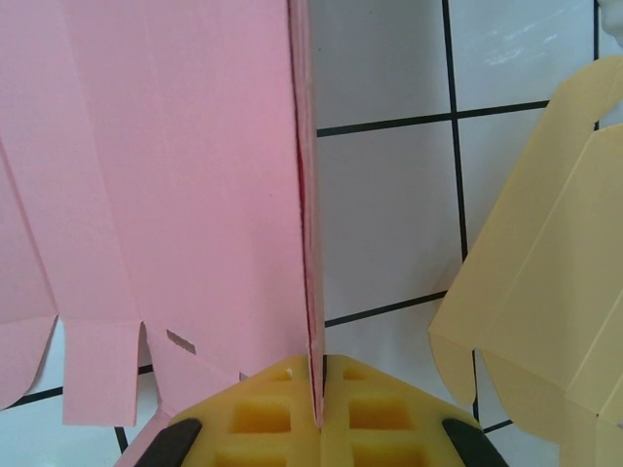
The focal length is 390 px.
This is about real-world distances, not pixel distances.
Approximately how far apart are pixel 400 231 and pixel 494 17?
4.99 inches

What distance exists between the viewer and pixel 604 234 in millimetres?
248

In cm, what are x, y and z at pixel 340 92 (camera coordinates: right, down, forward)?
(1.4, -7.2, 19.2)

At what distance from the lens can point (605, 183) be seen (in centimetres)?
23.6

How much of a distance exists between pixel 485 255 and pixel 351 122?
0.100 m

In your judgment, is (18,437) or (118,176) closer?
(118,176)

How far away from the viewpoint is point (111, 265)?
0.168 metres

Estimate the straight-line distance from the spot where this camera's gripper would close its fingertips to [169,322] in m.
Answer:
0.095

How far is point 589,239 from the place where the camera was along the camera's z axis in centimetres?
24.5

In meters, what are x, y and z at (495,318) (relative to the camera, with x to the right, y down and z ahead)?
(0.106, 0.046, 0.218)

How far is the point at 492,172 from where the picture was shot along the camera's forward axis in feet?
0.724

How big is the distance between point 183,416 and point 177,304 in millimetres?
99

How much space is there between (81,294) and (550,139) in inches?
9.72

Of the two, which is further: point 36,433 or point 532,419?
point 532,419

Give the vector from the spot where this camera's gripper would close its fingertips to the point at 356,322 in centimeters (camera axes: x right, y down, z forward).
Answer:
(2.3, 1.2, 11.9)

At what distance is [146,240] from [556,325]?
249mm

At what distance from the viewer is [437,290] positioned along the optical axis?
224 mm

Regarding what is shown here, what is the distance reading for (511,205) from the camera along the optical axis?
0.670 ft

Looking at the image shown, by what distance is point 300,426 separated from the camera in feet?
0.198

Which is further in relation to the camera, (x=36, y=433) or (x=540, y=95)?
(x=540, y=95)

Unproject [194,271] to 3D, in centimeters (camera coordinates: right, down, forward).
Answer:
(-4.4, 1.3, 14.4)

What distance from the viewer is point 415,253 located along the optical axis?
0.216 metres

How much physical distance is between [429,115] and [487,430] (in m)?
0.203

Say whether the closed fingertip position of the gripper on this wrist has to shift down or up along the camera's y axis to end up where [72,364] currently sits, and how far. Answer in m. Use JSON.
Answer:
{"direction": "down", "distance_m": 0.022}

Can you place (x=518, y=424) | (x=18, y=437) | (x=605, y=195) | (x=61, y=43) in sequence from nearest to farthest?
(x=61, y=43) → (x=18, y=437) → (x=518, y=424) → (x=605, y=195)

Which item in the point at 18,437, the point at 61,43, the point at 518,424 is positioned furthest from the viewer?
the point at 518,424

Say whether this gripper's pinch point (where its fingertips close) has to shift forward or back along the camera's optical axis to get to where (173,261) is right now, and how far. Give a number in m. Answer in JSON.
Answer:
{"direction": "forward", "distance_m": 0.056}
